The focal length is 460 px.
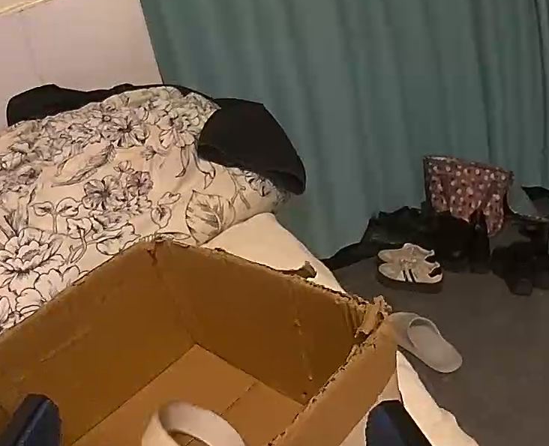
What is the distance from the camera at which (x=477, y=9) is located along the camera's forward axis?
160.2 centimetres

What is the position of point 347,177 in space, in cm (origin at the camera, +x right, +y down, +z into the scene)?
(26.6, -16.8, 165.3)

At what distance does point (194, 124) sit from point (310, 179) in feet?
2.673

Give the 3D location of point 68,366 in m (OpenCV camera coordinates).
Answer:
(-0.189, 0.131, 0.379)

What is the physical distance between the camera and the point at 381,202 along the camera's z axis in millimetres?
1787

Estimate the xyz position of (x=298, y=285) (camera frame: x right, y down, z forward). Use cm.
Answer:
(1.6, 4.1, 30.1)

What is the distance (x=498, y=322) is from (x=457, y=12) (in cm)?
117.4

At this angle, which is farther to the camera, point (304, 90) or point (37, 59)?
point (304, 90)

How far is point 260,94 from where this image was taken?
1.439 metres

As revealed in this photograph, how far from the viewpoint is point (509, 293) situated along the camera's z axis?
54.63 inches

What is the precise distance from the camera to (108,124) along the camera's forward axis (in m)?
0.796

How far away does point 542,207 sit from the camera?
1820 mm

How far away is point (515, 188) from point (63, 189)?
176.2 cm

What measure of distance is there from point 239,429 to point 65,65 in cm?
113.5

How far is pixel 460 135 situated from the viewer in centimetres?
182.2

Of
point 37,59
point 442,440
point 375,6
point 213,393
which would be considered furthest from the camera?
point 375,6

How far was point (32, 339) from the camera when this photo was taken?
35.1 centimetres

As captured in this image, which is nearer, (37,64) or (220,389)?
(220,389)

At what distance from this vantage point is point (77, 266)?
0.613 metres

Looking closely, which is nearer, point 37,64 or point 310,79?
point 37,64

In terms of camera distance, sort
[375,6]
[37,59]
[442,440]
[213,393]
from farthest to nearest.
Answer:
1. [375,6]
2. [37,59]
3. [213,393]
4. [442,440]

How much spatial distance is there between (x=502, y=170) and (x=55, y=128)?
1659 millimetres

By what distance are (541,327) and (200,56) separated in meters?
1.322
